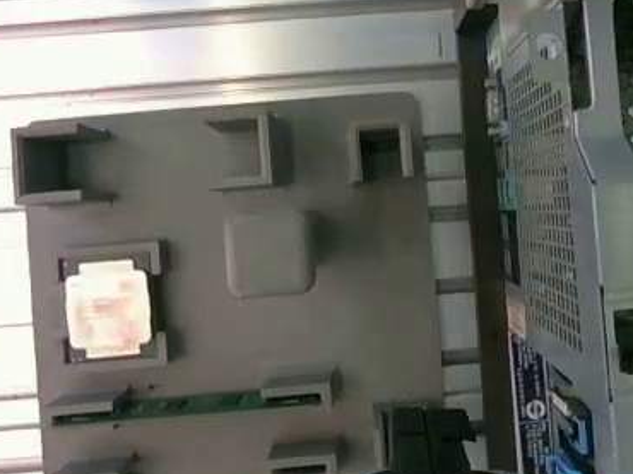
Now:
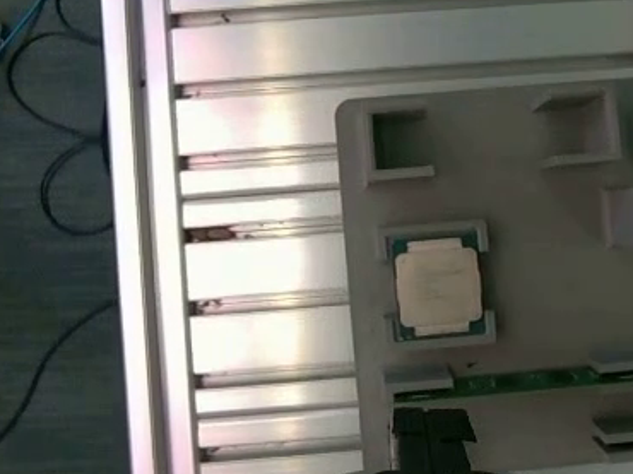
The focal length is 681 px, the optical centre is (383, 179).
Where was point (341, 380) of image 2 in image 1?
[25, 401]
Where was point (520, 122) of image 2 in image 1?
[206, 143]
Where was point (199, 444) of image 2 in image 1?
out of view
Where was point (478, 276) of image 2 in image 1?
[147, 298]
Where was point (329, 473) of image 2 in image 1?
out of view
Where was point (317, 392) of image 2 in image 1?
[3, 413]
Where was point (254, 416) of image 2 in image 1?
out of view
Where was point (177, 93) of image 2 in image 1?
out of view
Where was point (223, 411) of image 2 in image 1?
out of view
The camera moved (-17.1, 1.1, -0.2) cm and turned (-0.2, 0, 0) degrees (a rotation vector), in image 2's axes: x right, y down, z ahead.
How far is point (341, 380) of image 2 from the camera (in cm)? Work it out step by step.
Same point in image 1: (25, 401)
Lens distortion: small
Corrected for the turn = (25, 401) rotated by (0.2, 0, 0) degrees = (25, 398)
Disparity in x = 25 - 341 = -316 px
Pixels from centre = 25 - 383 = -358 px
Depth = (focal length * move right - pixels from centre * move ahead) / disparity = (681 * (-17.1) - (-358) * (-0.2)) / (-316) = (-11645.1 - 71.6) / (-316) = -11716.7 / (-316) = 37.1 cm
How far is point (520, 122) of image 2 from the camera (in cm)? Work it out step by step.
Same point in image 1: (206, 143)
Lens distortion: small
Corrected for the turn = (206, 143) rotated by (0.2, 0, 0) degrees = (206, 141)
Disparity in x = 206 - 520 = -314 px
Pixels from centre = 206 - 383 = -177 px
Depth = (focal length * move right - pixels from centre * move ahead) / disparity = (681 * (-17.1) - (-177) * (-0.2)) / (-314) = (-11645.1 - 35.4) / (-314) = -11680.5 / (-314) = 37.2 cm
